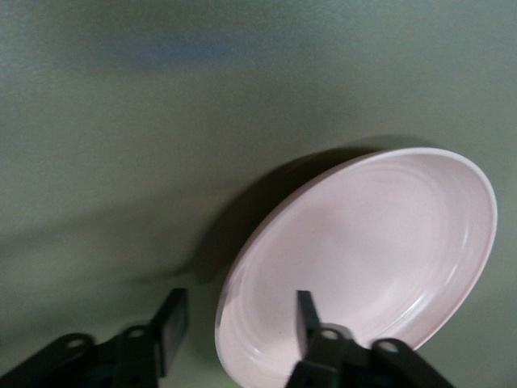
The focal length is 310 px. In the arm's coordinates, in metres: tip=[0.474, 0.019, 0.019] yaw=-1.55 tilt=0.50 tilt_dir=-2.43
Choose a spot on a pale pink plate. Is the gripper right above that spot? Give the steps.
Pale pink plate: at (386, 236)
Where the gripper would land: (234, 297)
Error right in the picture ≈ 0.109 m
Error up in the picture ≈ 0.010 m
Picture right, in the arm's axes = (cos(yaw), sin(yaw)) = (cos(-1.55), sin(-1.55)) = (0.021, -1.000)
Picture up, in the arm's axes = (-sin(yaw), cos(yaw)) = (1.000, 0.021)
Move = error right · picture right + error up · picture up = 0.109 · (0.021, -1.000) + 0.010 · (1.000, 0.021) = (0.012, -0.109) m
New position = tip + move = (0.474, 0.019) + (0.012, -0.109) = (0.486, -0.090) m
Length of the move = √(0.012² + (-0.109)²) = 0.110 m
Lined up (within 0.02 m)? 0.110 ≥ 0.02, so no
